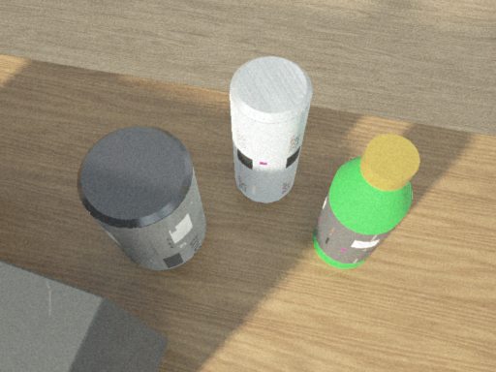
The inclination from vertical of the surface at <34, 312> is 90 deg.
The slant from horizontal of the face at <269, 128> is 90 deg.
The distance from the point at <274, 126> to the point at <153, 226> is 0.097 m.
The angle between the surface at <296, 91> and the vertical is 90 deg.
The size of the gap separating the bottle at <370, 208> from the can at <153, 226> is 0.091 m.
